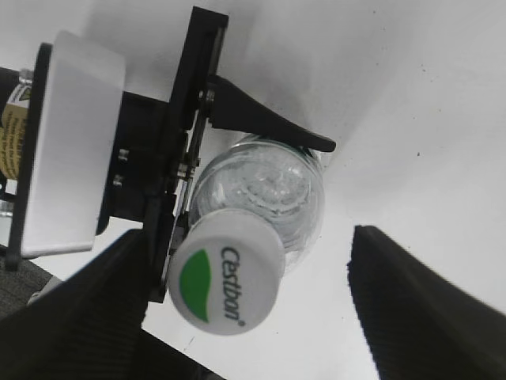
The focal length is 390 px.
how far sideways is the green label located at (195, 273) from the tool tip
Measure in meters. Answer in a sentence. Answer: My estimate is 0.015m left.
How far up or down in the gripper frame must the TCP shift to be aligned with the bottle located at (255, 215)? Measure in meters. Tell me briefly. Answer: Around 0.012m up, I think.
Are the gripper fingertips closer than 0.03m to the white cap located at (227, 268)? Answer: yes
How far off is the green label located at (195, 273) from whoever took this picture? Measure in meters. Tell me briefly. Answer: Estimated at 0.105m.
